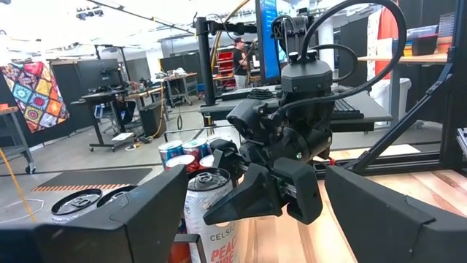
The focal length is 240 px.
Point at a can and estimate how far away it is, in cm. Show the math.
Position in the image: (171, 150)
Opposite edges: (160, 157), (182, 150)
Size in pixels = sqrt((182 - 160)**2 + (157 - 150)**2) = 23 px
Real size ~ 5.0 cm
Distance from the camera = focal length * real size / size in pixels = 240 * 5.0 / 23 = 52.2 cm
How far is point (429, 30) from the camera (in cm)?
224.4
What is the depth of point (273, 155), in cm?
27.3
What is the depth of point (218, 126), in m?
1.185
